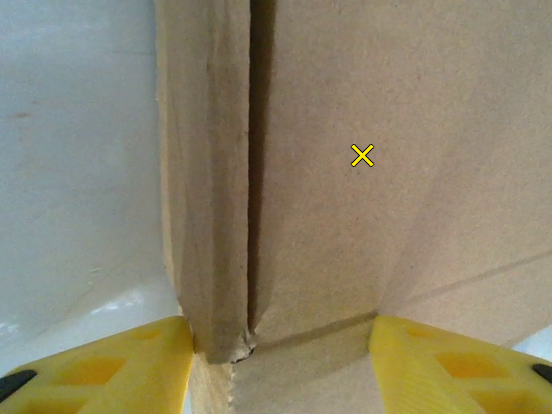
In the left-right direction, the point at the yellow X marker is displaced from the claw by 1.9 cm right.
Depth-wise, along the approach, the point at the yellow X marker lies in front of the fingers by 1.1 cm.
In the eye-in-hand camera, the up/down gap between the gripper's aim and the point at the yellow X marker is 4.7 cm up.
